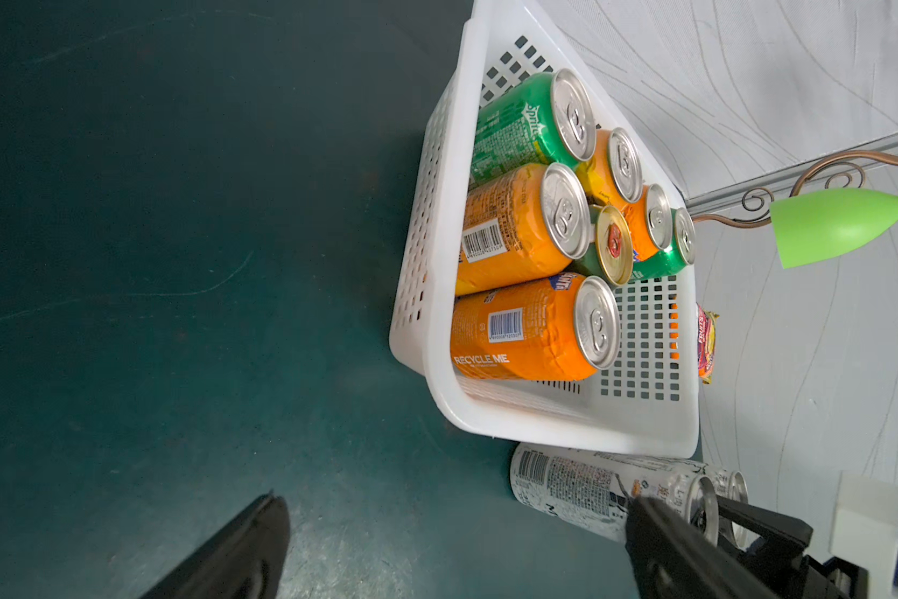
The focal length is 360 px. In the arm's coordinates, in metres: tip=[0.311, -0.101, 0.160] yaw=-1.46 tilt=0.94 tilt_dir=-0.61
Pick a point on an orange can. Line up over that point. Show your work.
Orange can: at (541, 331)
Going straight down, the gripper lands at: (281, 447)
Error right in the image ≈ 0.109 m
Error up in the image ≈ 0.061 m
Image right, in the arm's axes = (cos(yaw), sin(yaw)) = (cos(-1.46), sin(-1.46)) = (0.111, -0.994)
Image up, in the arm's axes = (-sin(yaw), cos(yaw)) = (0.994, 0.111)
Move = error right × image right + error up × image up = 0.109 × (0.111, -0.994) + 0.061 × (0.994, 0.111) = (0.073, -0.102) m
New position = tip + move = (0.311, -0.101) + (0.073, -0.102) = (0.384, -0.203) m
Distance to move = √(0.073² + (-0.102)²) = 0.125 m
Lined up already (within 0.02 m)? 0.125 ≥ 0.02, so no
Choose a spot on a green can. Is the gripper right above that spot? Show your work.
Green can: at (537, 124)
Going straight down, the gripper lands at: (281, 447)
Error right in the image ≈ 0.098 m
Error up in the image ≈ 0.176 m
Image right, in the arm's axes = (cos(yaw), sin(yaw)) = (cos(-1.46), sin(-1.46)) = (0.111, -0.994)
Image up, in the arm's axes = (-sin(yaw), cos(yaw)) = (0.994, 0.111)
Move = error right × image right + error up × image up = 0.098 × (0.111, -0.994) + 0.176 × (0.994, 0.111) = (0.186, -0.078) m
New position = tip + move = (0.311, -0.101) + (0.186, -0.078) = (0.497, -0.179) m
Distance to move = √(0.186² + (-0.078)²) = 0.202 m
Lined up (within 0.02 m)? 0.202 ≥ 0.02, so no
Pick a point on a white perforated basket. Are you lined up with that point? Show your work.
White perforated basket: at (627, 411)
Going straight down, the gripper lands at: (281, 447)
Error right in the image ≈ 0.334 m
Error up in the image ≈ 0.004 m
Image right, in the arm's axes = (cos(yaw), sin(yaw)) = (cos(-1.46), sin(-1.46)) = (0.111, -0.994)
Image up, in the arm's axes = (-sin(yaw), cos(yaw)) = (0.994, 0.111)
Move = error right × image right + error up × image up = 0.334 × (0.111, -0.994) + 0.004 × (0.994, 0.111) = (0.041, -0.332) m
New position = tip + move = (0.311, -0.101) + (0.041, -0.332) = (0.352, -0.433) m
Distance to move = √(0.041² + (-0.332)²) = 0.335 m
Lined up (within 0.02 m)? 0.335 ≥ 0.02, so no
